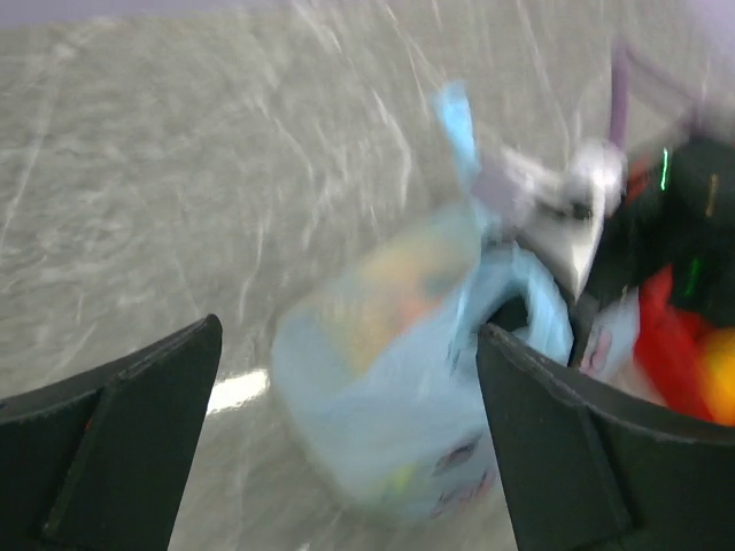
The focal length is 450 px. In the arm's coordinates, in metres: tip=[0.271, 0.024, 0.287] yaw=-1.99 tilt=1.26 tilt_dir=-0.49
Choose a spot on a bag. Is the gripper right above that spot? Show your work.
Bag: at (396, 459)
Spot straight below the gripper: (299, 407)
Error right in the image ≈ 0.066 m
Error up in the image ≈ -0.042 m
Image right, in the arm's axes = (cos(yaw), sin(yaw)) = (cos(-1.99), sin(-1.99)) = (-0.407, -0.913)
Image up, in the arm's axes = (-sin(yaw), cos(yaw)) = (0.913, -0.407)
Move = error right × image right + error up × image up = 0.066 × (-0.407, -0.913) + (-0.042) × (0.913, -0.407) = (-0.065, -0.043) m
Target = tip + move = (0.271, 0.024) + (-0.065, -0.043) = (0.206, -0.019) m
Length of the move = √((-0.065)² + (-0.043)²) = 0.078 m
Lined up (within 0.02 m)? 0.078 ≥ 0.02, so no
